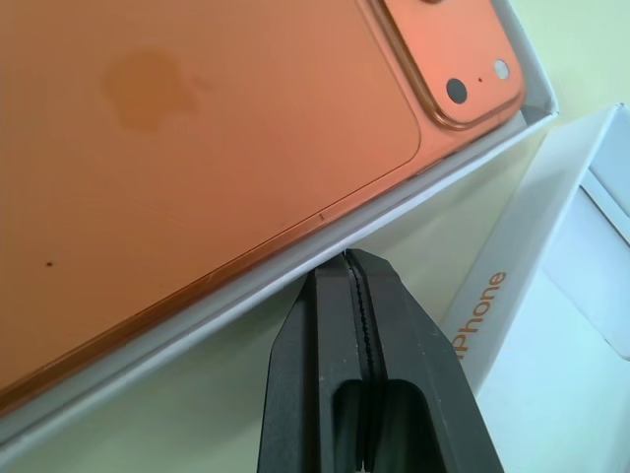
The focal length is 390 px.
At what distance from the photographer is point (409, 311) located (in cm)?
7.1

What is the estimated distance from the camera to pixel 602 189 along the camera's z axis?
15.0 centimetres

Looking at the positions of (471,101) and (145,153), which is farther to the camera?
(471,101)

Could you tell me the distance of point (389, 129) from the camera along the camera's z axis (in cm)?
8.9

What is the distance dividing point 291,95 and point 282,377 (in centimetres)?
5.5

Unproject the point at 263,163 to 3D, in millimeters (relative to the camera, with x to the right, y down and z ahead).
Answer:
(-9, -14, 77)

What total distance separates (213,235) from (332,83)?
42mm

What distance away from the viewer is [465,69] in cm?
10.0

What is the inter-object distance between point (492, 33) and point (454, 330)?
0.08 m

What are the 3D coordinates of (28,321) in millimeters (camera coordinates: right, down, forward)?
(-45, 14, 62)

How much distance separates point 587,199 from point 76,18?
0.17m

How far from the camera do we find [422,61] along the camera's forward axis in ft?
0.30

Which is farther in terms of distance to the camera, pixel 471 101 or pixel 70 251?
pixel 471 101

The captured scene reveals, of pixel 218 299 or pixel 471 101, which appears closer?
pixel 218 299

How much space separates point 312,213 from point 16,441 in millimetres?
63

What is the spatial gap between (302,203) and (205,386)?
4.5 centimetres

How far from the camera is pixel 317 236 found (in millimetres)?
79

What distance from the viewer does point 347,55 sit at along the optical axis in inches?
3.42

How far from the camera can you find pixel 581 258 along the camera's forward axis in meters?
0.15

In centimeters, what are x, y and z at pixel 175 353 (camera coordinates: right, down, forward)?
(-2.4, 2.1, 6.8)

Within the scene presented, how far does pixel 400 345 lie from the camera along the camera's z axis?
0.205 ft
